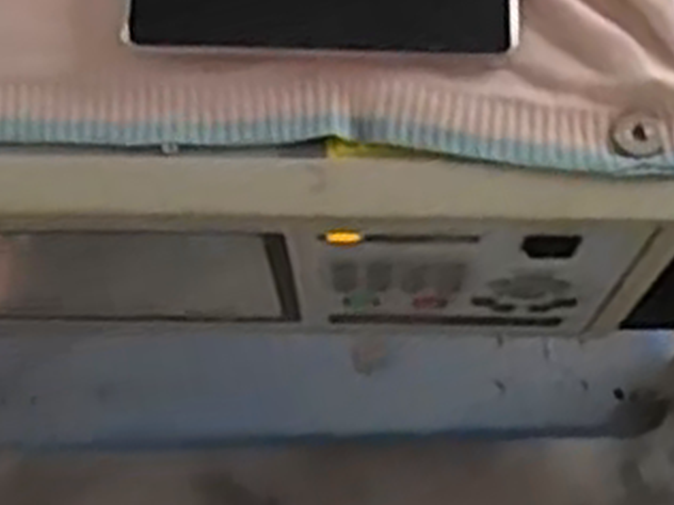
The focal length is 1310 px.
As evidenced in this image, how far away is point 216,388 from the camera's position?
3.937ft

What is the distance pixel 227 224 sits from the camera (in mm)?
536

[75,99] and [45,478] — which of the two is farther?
[45,478]

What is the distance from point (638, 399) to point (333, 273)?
0.689 meters

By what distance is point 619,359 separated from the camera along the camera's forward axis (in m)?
1.228

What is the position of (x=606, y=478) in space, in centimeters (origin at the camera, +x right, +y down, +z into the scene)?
(26.7, 22.4, 131.0)

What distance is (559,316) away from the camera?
26.33 inches

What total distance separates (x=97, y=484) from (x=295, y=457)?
197 millimetres

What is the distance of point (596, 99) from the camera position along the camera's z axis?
0.525 m

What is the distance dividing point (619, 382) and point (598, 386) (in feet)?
0.066

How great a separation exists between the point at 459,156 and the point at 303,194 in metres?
0.064

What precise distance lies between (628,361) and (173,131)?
79.0 centimetres

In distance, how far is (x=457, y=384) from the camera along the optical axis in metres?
1.221

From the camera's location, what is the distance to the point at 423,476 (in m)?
1.318

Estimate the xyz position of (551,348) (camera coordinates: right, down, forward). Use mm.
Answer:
(200, 89, 1225)

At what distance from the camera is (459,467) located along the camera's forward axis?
1.320 m

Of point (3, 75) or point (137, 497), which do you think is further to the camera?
point (137, 497)

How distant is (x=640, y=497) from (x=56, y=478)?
1.889 feet

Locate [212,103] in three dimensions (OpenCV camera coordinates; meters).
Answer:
(-0.051, -0.061, 0.528)

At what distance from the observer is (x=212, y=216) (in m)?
0.525
